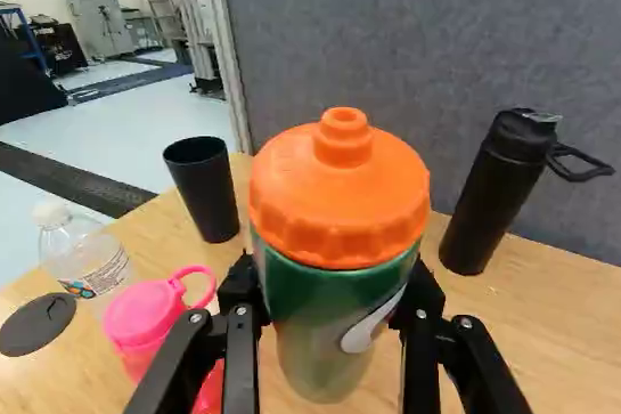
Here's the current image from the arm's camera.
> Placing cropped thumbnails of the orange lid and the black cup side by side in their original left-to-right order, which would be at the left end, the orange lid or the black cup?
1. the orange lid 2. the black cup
2
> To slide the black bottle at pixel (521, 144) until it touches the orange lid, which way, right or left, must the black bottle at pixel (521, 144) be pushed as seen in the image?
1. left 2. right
1
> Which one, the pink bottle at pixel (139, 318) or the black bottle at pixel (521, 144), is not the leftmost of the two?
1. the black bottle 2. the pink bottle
1
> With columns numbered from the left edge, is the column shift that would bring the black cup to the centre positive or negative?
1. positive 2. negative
1
